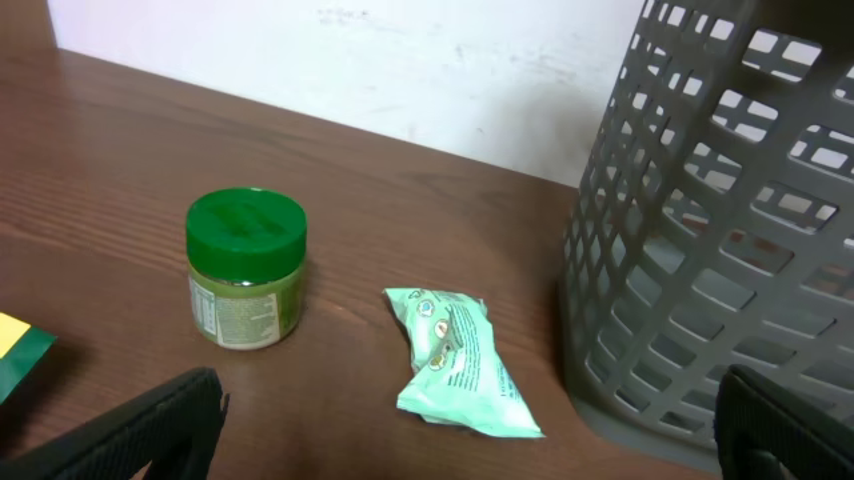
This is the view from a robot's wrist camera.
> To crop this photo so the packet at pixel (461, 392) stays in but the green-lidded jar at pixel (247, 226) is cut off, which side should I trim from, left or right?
left
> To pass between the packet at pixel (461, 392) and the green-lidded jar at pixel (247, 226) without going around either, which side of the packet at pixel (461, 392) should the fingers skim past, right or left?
left
